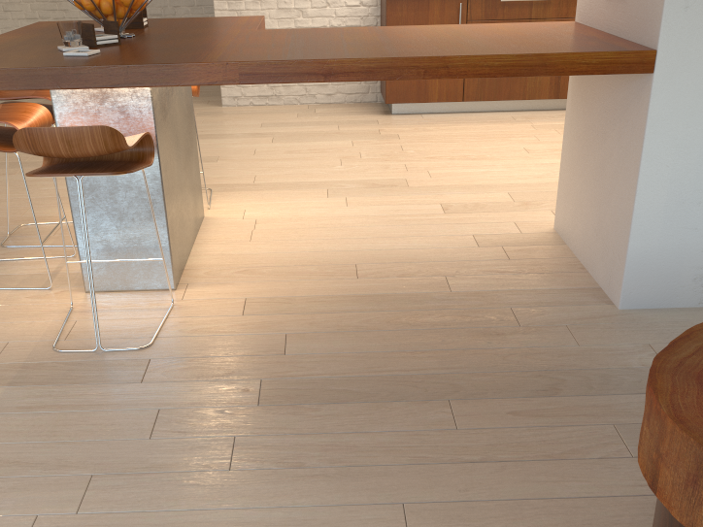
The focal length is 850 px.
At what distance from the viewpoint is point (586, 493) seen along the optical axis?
2.12 meters

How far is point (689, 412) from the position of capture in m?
1.63

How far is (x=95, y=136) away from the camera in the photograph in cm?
274

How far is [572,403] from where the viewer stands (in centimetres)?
256

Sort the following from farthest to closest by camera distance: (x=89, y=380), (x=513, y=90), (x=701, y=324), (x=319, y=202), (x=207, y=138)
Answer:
(x=513, y=90)
(x=207, y=138)
(x=319, y=202)
(x=89, y=380)
(x=701, y=324)

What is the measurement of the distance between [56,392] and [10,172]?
314 cm

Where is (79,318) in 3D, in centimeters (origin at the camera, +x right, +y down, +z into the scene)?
(-104, 21, 323)

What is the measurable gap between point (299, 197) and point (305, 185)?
242 millimetres

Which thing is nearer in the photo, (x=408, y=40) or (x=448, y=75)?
(x=448, y=75)

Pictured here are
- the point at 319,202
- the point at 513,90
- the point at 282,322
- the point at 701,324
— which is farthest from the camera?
the point at 513,90

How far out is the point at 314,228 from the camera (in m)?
4.23

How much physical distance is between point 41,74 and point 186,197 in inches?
44.2

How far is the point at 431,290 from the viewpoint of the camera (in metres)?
3.44

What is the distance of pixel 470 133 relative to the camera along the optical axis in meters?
6.21

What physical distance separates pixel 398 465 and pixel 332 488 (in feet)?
0.68

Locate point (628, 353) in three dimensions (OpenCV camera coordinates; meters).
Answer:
(0.94, 0.31, 2.88)

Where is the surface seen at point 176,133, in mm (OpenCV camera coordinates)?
(-747, -545, 3717)

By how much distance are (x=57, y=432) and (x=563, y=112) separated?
535 cm

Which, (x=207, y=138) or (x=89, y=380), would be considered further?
(x=207, y=138)

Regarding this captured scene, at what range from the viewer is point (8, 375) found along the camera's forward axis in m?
2.80

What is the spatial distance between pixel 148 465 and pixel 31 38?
2.19 meters

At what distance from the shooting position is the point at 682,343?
1.93 metres

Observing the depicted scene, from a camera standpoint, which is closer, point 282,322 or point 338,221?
point 282,322
